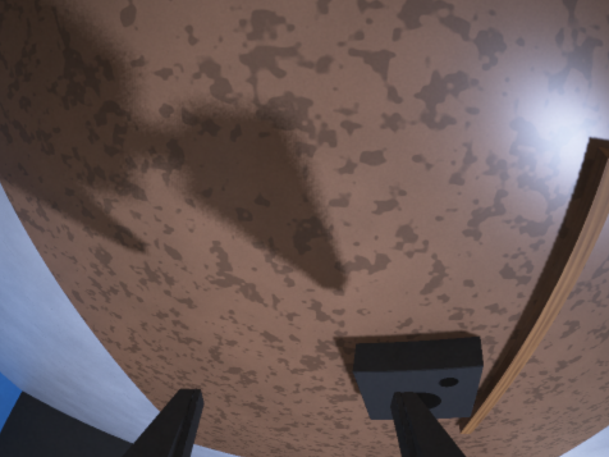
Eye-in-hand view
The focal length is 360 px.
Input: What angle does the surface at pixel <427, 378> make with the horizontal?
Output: Approximately 0 deg
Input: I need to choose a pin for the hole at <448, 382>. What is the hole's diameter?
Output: Approximately 0.4 inches
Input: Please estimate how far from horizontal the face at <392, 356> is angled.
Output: Approximately 90 deg
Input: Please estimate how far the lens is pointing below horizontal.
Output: Approximately 49 deg
